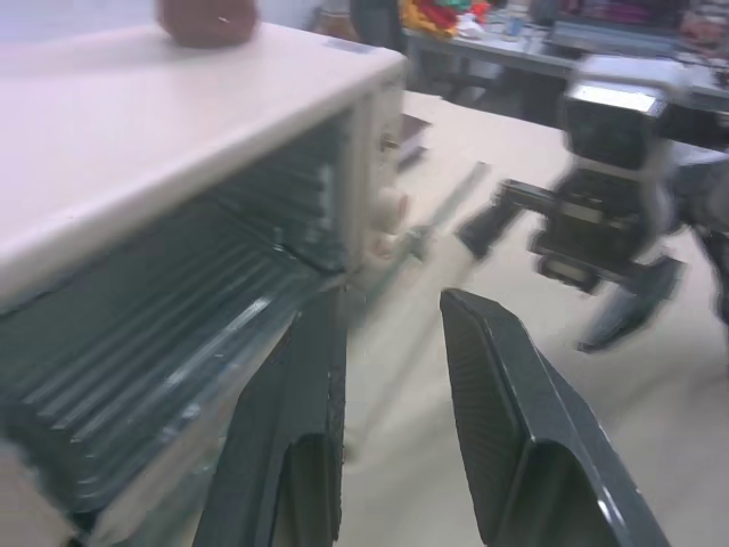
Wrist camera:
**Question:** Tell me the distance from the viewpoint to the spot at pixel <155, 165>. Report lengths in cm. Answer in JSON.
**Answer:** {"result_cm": 15.8}

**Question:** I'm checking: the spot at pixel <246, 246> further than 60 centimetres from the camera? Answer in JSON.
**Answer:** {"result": false}

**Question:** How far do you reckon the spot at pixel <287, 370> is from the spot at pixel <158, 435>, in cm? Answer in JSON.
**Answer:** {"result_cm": 19.1}

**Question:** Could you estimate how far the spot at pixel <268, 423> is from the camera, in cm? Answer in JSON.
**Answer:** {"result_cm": 6.2}

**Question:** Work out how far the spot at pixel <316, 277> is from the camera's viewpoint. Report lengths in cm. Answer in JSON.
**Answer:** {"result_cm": 33.8}

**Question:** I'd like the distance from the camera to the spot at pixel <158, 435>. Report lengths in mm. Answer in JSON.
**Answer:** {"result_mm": 224}

